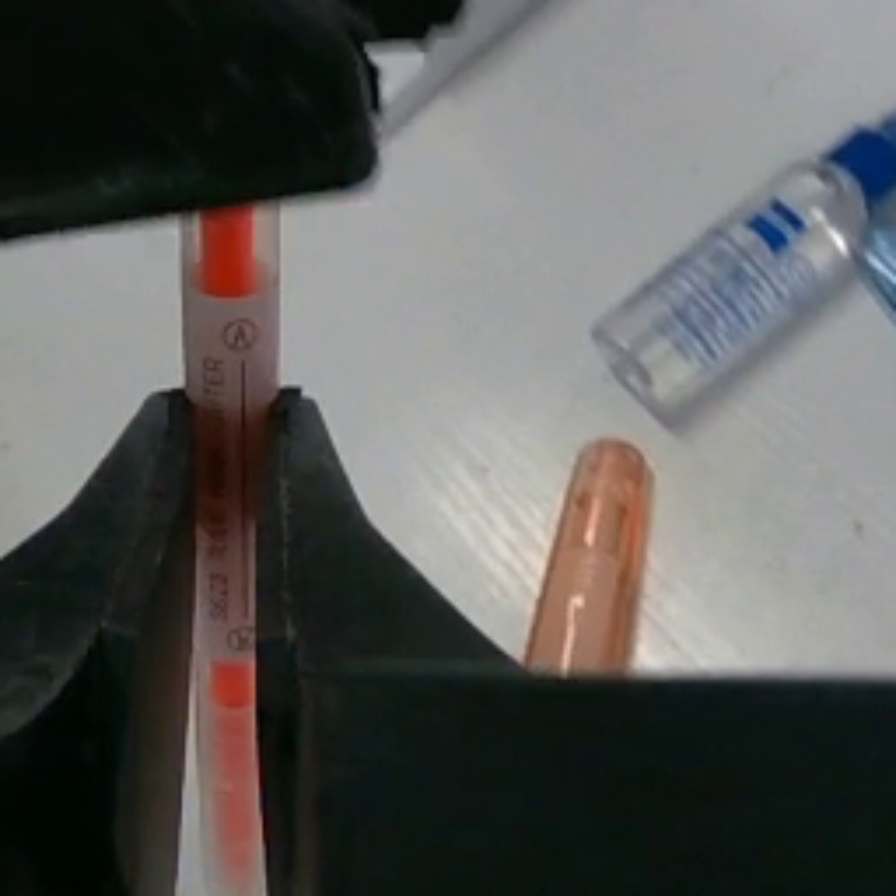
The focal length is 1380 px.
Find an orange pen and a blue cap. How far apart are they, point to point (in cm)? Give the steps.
Orange pen: at (593, 579), depth: about 39.4 cm
Blue cap: at (873, 155), depth: about 41.7 cm
Offset in the image plane: about 15.3 cm
Depth offset = 41.7 - 39.4 = 2.3 cm
Total distance = sqrt(offset in the image plane^2 + depth offset^2) = sqrt(15.3^2 + 2.3^2) = 15.5 cm
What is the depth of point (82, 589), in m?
0.090
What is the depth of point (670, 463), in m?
0.414
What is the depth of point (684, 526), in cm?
40.2
